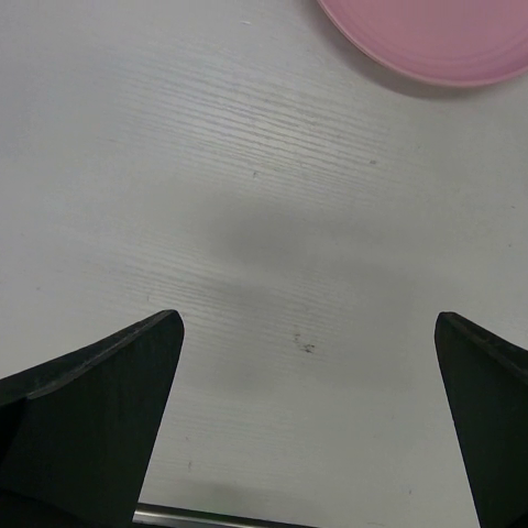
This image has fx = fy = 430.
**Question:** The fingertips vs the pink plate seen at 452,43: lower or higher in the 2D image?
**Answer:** In the 2D image, the fingertips appear lower than the pink plate seen at 452,43.

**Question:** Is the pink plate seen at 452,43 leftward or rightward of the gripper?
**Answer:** Right, no doubt.

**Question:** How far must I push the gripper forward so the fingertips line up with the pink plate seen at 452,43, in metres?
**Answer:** Around 0.193 m to go.

